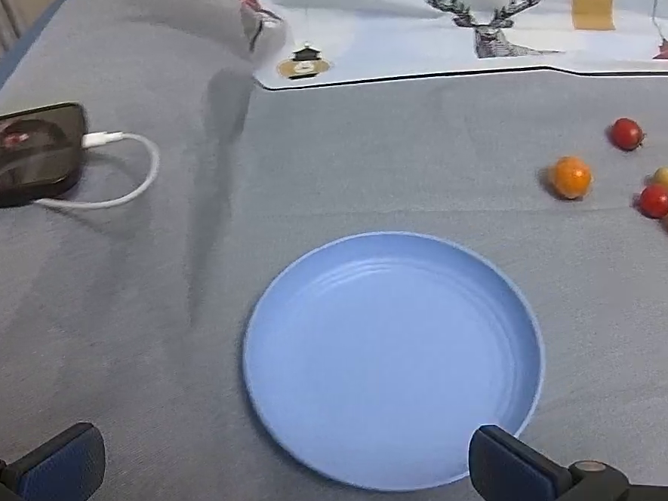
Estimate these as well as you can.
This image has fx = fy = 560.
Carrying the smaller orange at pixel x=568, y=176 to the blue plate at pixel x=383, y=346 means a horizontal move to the left in the frame.
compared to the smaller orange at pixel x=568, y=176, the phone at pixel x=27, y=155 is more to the left in this shot.
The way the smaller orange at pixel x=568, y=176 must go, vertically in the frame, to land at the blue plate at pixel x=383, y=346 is down.
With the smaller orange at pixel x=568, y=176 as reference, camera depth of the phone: closer.
